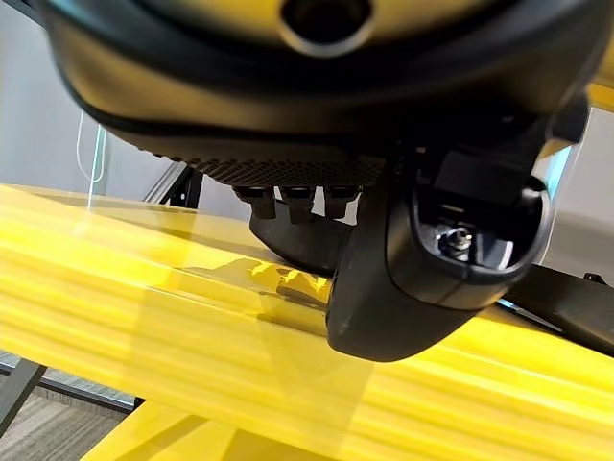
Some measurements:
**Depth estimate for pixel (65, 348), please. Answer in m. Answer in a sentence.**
Measured from the camera, pixel (65, 348) is 0.127 m away.

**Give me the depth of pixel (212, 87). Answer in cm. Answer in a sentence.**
From the viewpoint of this photo, pixel (212, 87) is 4.8 cm away.

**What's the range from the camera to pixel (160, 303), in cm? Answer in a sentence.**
The distance between the lens and pixel (160, 303) is 11.9 cm.

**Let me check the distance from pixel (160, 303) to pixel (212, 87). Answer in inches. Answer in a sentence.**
The segment joining pixel (160, 303) and pixel (212, 87) has a length of 3.9 in.

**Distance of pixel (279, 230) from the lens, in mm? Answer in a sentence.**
Along the camera's viewing axis, pixel (279, 230) is 225 mm out.

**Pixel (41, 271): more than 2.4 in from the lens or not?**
Yep

